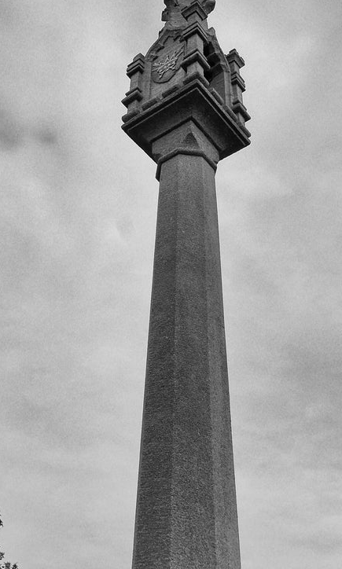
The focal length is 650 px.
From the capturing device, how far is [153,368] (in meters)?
6.10

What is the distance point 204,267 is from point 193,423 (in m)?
1.80

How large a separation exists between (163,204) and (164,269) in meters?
1.00

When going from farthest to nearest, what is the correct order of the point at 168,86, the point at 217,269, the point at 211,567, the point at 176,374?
the point at 168,86
the point at 217,269
the point at 176,374
the point at 211,567

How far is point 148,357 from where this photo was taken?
6.24 m

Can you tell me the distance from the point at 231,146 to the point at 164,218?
1.98 metres

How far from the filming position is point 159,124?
8246mm

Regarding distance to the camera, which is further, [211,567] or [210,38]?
[210,38]

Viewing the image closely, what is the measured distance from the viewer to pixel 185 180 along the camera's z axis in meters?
7.52

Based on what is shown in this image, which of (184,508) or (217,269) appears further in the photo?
(217,269)

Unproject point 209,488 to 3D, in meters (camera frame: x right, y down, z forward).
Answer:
(0.32, 1.65, 5.39)

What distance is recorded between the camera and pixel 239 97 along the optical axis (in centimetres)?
913

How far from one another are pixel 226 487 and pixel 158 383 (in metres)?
1.06

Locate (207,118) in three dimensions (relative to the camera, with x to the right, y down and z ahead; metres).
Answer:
(0.47, -2.11, 8.16)

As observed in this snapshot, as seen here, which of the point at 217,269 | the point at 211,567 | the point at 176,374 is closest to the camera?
the point at 211,567

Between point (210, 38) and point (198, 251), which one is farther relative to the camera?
point (210, 38)

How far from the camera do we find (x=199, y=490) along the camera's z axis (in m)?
5.33

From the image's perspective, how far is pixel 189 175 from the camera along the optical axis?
24.9 feet

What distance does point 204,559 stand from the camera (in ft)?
16.5

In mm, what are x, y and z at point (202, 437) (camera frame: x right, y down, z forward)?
(271, 1291, 5629)

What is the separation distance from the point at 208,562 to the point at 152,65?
267 inches

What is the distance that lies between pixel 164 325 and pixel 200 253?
101 cm

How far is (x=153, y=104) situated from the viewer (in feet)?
27.1
